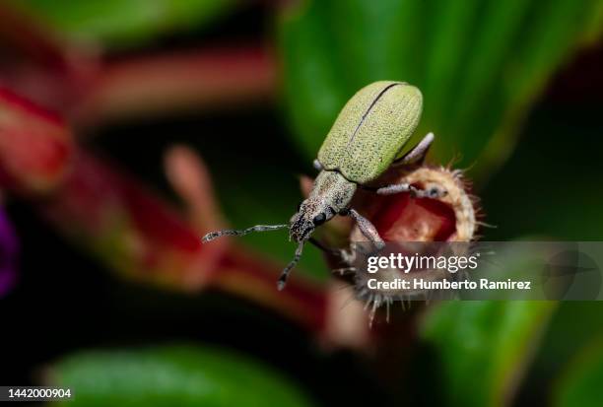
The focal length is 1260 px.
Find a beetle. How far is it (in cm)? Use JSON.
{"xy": [356, 164], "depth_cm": 6.4}
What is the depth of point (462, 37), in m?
0.077
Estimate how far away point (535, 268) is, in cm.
7.3
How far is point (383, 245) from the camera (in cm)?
5.7
